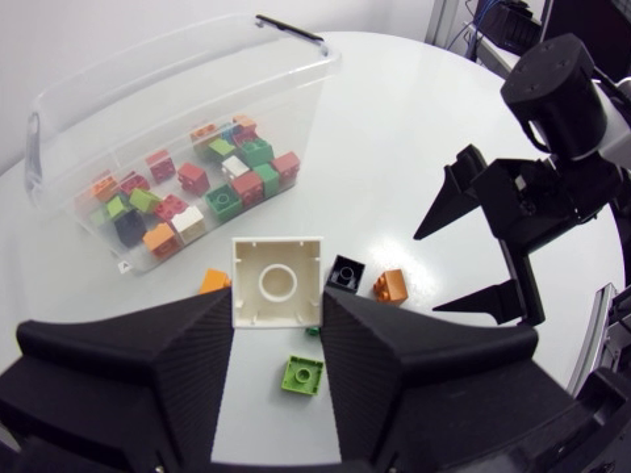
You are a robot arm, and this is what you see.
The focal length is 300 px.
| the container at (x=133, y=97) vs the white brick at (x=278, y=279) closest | white brick |
